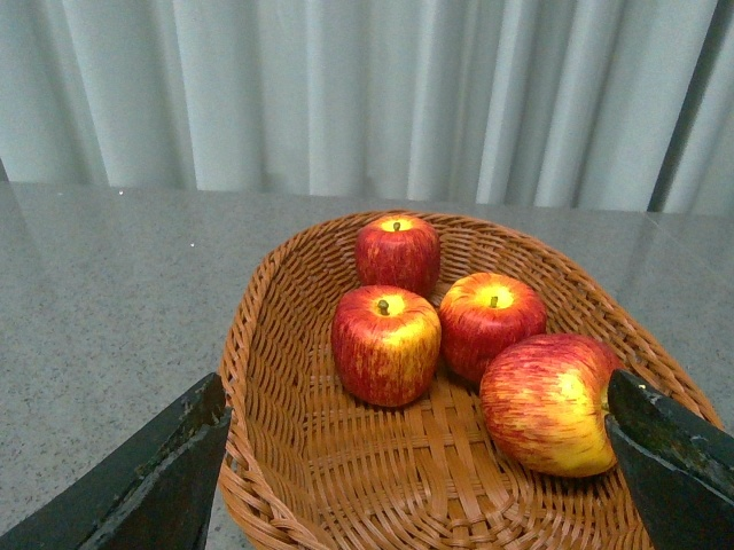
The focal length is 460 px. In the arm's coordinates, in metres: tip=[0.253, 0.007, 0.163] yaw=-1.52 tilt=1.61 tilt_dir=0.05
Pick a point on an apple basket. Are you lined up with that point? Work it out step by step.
Apple basket: at (270, 343)
Where the gripper would land, going straight down: below the picture
Gap right in the picture: about -0.065 m
Gap up in the picture: about 0.157 m
Picture right, in the arm's axes = (cos(yaw), sin(yaw)) = (cos(-1.52), sin(-1.52)) = (0.051, -0.999)
Picture up, in the arm's axes = (-sin(yaw), cos(yaw)) = (0.999, 0.051)
Move = gap right * picture right + gap up * picture up = -0.065 * (0.051, -0.999) + 0.157 * (0.999, 0.051) = (0.154, 0.073) m
Goal = tip + move = (0.253, 0.007) + (0.154, 0.073) = (0.407, 0.080) m
Length of the move = sqrt(0.154^2 + 0.073^2) = 0.170 m
Lined up (within 0.02 m)? 0.170 >= 0.02, so no
